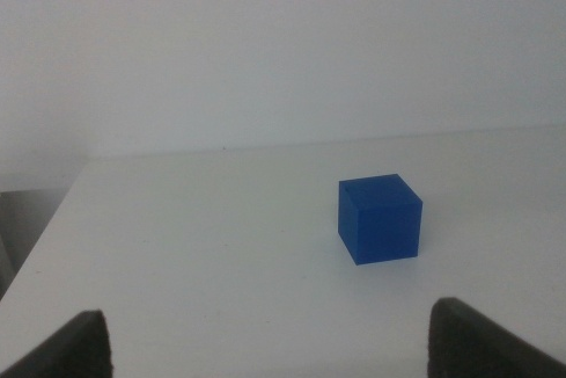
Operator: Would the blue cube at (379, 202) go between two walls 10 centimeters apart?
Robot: yes
